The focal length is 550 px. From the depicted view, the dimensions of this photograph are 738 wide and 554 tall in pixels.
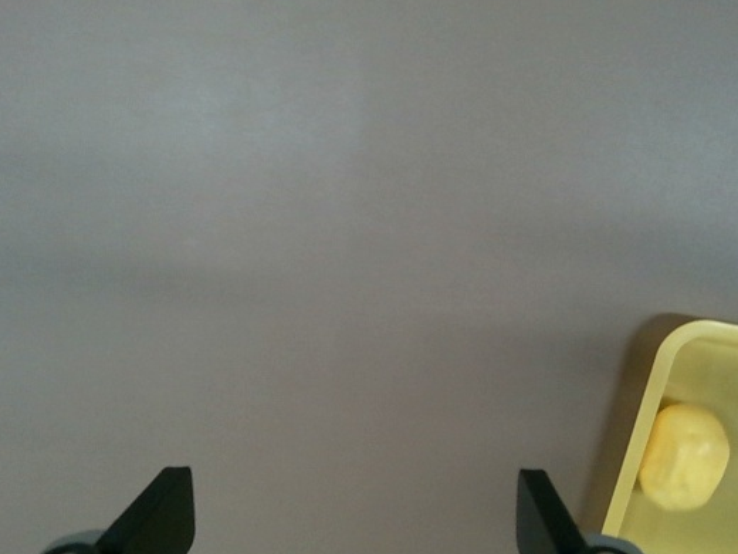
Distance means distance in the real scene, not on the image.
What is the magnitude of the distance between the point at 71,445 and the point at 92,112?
32.2 cm

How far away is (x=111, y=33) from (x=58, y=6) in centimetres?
4.9

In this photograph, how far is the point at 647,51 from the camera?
1.361 feet

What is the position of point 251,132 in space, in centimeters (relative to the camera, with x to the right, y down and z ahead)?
(-9.8, -12.0, 46.9)

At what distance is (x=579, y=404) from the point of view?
0.474 meters

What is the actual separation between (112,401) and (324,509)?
23.0 centimetres

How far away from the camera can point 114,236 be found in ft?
1.654

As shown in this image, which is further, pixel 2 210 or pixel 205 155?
pixel 2 210

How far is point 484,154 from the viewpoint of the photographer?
1.465 ft

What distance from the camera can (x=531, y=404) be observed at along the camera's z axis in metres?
0.480

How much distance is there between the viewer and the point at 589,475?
1.591ft

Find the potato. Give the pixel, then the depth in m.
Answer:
(684, 455), 0.423 m

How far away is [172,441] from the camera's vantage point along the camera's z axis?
1.756 feet

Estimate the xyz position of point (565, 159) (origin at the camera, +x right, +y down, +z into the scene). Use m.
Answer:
(0.158, -0.094, 0.438)

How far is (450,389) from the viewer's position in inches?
19.22

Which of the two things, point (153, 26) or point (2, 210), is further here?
point (2, 210)

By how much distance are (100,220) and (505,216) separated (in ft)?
1.175

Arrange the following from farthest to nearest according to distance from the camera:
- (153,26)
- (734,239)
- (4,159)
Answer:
(4,159) > (153,26) > (734,239)
